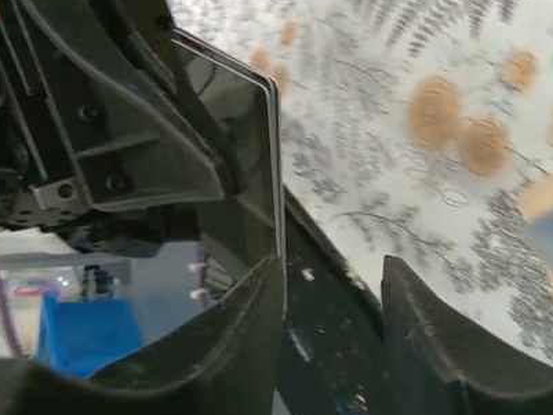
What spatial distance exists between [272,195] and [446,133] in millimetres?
149

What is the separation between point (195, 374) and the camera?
7.2 cm

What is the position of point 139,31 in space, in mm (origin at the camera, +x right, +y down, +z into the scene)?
(-51, -66, 208)

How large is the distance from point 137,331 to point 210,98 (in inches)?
25.99

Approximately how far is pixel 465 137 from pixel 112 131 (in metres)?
0.165

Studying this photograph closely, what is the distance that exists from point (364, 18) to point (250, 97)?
21.1 centimetres

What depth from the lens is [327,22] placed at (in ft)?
1.225

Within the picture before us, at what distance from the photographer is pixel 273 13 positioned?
44.0 cm

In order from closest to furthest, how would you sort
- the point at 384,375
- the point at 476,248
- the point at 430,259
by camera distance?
the point at 476,248, the point at 430,259, the point at 384,375

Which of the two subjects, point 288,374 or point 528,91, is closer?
point 528,91

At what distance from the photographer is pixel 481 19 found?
0.255 metres

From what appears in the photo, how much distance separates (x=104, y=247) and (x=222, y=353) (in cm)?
37.2

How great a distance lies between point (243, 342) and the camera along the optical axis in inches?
3.65

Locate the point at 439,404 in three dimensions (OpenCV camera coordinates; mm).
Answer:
(23, 27, 73)

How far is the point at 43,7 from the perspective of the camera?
7.81 inches

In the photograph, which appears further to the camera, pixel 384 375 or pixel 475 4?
pixel 384 375

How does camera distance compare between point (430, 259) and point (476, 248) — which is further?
point (430, 259)

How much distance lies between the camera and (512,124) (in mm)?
240

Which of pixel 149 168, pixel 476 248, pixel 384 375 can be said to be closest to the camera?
pixel 149 168

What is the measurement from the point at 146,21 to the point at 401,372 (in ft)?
0.535

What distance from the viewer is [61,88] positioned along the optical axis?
0.695 ft

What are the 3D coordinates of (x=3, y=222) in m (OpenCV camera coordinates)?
(-0.174, 0.009, 0.366)

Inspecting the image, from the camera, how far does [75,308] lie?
79.6 cm
